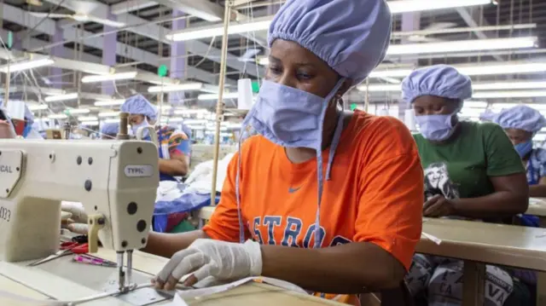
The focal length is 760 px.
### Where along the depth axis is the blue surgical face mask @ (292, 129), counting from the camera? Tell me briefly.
The blue surgical face mask @ (292, 129) lies at roughly 73.5 inches from the camera.

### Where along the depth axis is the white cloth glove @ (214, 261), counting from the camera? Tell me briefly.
The white cloth glove @ (214, 261) lies at roughly 63.4 inches from the camera.

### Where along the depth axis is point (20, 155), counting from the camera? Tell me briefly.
Point (20, 155) lies at roughly 69.3 inches from the camera.

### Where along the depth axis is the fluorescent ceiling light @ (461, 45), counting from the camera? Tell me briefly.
The fluorescent ceiling light @ (461, 45) lies at roughly 190.2 inches from the camera.

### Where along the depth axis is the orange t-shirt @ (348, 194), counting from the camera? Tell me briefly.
The orange t-shirt @ (348, 194) lies at roughly 70.9 inches from the camera.

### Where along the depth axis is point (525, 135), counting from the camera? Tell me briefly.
Point (525, 135) lies at roughly 182.9 inches from the camera.

